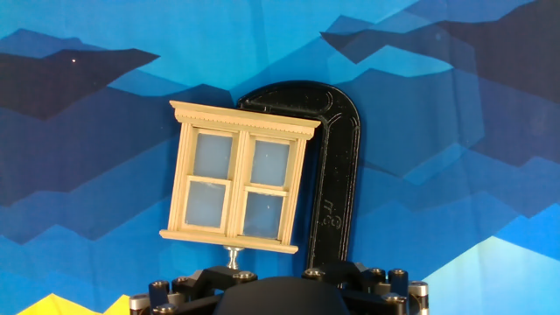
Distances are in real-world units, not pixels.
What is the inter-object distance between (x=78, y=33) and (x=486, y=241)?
1.672ft

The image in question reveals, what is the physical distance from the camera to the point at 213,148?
43.8 cm

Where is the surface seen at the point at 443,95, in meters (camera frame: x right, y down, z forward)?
(0.179, -0.075, 0.445)

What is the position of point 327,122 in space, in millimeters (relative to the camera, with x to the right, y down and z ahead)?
(48, -44, 428)

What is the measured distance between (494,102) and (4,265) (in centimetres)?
57.8

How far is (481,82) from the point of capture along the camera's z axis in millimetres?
446

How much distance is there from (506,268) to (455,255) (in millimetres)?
61

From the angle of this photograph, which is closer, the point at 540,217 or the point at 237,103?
the point at 237,103

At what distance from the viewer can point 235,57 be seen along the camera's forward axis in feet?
1.44

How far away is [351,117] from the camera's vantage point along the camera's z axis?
432 millimetres

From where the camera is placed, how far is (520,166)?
1.471 feet

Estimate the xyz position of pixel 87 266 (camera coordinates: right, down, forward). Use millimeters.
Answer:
(-218, 115, 441)

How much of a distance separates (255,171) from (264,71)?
11.1 centimetres

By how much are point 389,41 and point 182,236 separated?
312mm

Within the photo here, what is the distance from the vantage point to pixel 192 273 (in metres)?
0.44

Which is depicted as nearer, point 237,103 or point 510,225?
point 237,103

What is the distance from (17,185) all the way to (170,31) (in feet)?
0.79

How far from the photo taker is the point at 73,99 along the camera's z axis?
437 mm

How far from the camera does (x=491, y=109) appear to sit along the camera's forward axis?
1.464ft

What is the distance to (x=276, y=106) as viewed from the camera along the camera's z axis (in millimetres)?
424
